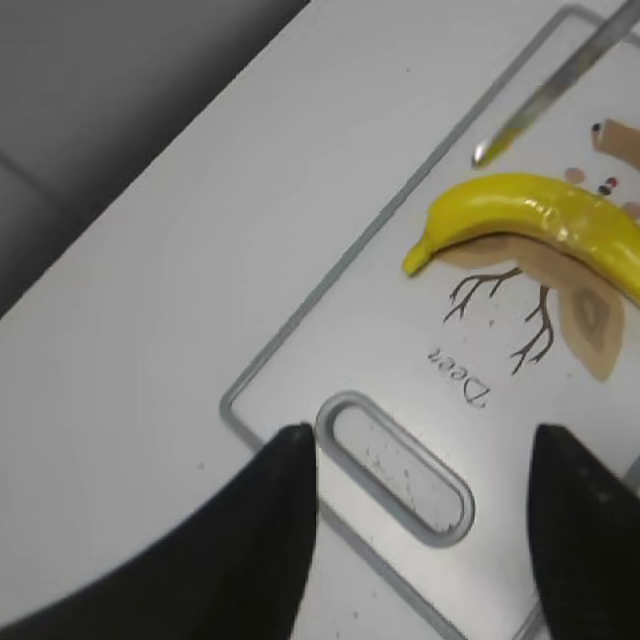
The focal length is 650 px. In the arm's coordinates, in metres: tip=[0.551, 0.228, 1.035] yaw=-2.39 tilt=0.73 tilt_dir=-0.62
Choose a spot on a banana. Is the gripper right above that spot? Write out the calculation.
Banana: pixel (547, 210)
Where the gripper would land: (498, 520)
Error right in the image ≈ 0.037 m
Error up in the image ≈ 0.168 m
Image right, in the arm's axes = (cos(yaw), sin(yaw)) = (cos(-2.39), sin(-2.39)) = (-0.731, -0.683)
Image up, in the arm's axes = (-sin(yaw), cos(yaw)) = (0.683, -0.731)
Move = error right · image right + error up · image up = 0.037 · (-0.731, -0.683) + 0.168 · (0.683, -0.731) = (0.088, -0.148) m
New position = tip + move = (0.551, 0.228) + (0.088, -0.148) = (0.639, 0.080) m
Distance to move = √(0.088² + (-0.148)²) = 0.172 m
Lined up (within 0.02 m)? 0.172 ≥ 0.02, so no
